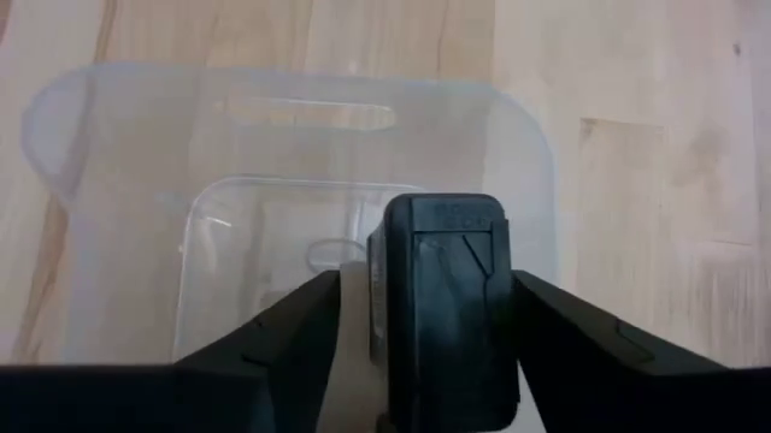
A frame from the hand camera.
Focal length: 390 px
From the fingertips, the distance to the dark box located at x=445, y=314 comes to 1.7 cm.
